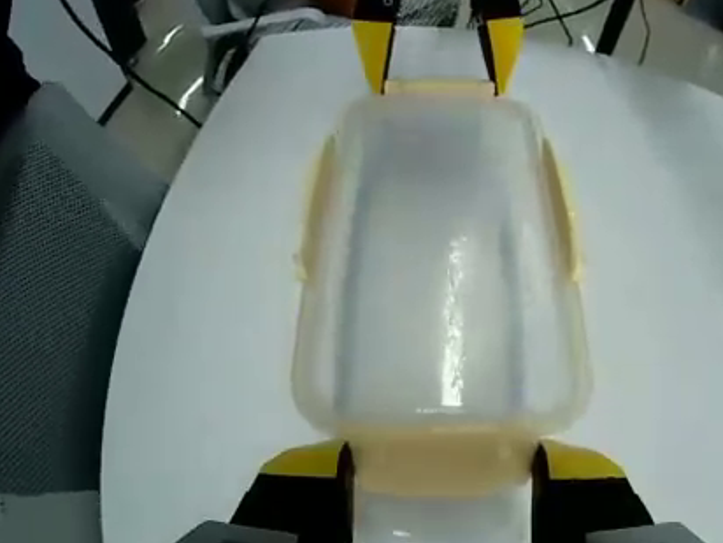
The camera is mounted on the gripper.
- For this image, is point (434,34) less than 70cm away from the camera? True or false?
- true
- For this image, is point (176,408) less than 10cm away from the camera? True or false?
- false
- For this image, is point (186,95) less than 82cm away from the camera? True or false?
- false
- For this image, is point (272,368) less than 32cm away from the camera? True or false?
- true
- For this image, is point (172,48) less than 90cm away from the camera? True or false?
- false
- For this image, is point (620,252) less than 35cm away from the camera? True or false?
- true
